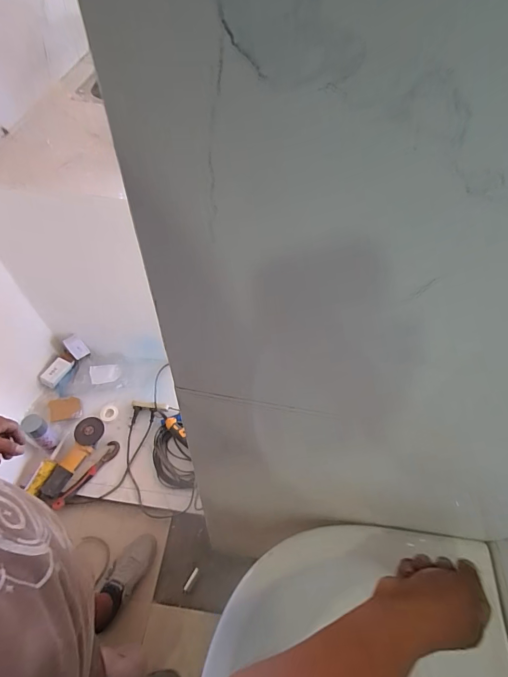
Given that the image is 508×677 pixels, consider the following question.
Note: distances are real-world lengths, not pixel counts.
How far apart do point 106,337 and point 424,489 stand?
1.312 m

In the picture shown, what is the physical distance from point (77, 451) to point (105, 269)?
66.4cm

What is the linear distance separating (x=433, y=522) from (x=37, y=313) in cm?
143.1

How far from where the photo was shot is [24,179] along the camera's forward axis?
46.76 inches

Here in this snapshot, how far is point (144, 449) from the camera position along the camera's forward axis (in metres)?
1.326

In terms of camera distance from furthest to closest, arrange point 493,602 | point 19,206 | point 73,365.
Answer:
point 73,365 > point 19,206 > point 493,602

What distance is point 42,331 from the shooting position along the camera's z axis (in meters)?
1.399

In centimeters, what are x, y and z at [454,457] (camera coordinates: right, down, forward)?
(28.4, 16.9, 50.3)

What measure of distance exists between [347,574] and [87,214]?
1175 millimetres

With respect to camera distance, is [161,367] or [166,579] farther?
[161,367]

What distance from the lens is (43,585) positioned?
280 millimetres

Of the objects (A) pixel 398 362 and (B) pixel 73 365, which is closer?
(A) pixel 398 362

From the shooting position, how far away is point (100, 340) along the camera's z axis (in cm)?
147.8

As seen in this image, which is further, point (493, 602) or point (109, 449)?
point (109, 449)

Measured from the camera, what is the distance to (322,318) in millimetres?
474

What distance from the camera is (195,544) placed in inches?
46.64

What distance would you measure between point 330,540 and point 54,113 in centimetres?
129.7

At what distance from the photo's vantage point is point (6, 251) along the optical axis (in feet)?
3.834

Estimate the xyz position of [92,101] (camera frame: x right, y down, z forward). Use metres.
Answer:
(-0.543, -0.796, 1.195)

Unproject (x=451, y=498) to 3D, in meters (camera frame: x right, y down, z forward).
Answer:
(0.274, 0.221, 0.493)

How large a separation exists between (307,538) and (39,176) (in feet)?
4.354

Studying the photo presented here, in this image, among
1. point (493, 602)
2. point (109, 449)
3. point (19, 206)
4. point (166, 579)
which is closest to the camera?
point (493, 602)

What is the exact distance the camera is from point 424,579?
0.340 m
